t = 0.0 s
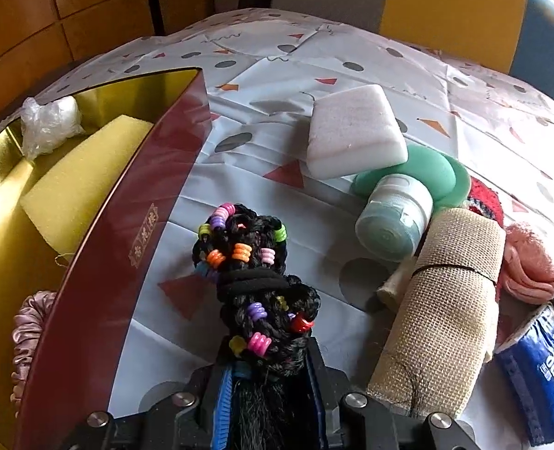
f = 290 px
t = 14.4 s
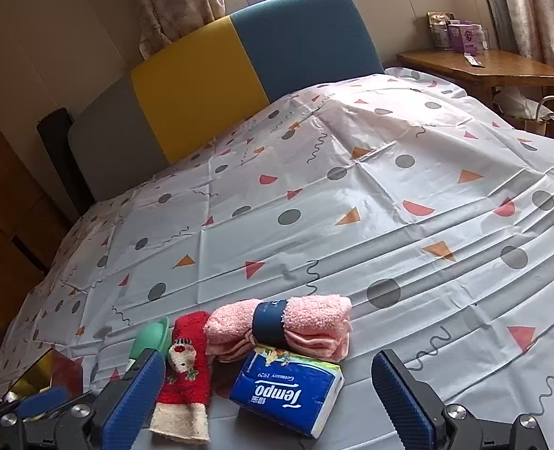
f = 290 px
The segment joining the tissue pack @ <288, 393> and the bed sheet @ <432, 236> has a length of 8.0 inches.
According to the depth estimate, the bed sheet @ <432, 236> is 10.1 inches from the camera.
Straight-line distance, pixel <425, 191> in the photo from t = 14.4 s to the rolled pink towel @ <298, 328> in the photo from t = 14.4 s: 8.9 inches.
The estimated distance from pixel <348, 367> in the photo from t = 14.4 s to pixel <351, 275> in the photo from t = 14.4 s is 3.6 inches.
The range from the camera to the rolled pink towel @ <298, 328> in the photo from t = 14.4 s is 7.8 inches.
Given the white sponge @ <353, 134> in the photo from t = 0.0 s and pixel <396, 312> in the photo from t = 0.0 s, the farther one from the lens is the white sponge @ <353, 134> in the photo from t = 0.0 s.
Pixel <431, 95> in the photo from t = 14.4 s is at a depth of 17.9 inches.
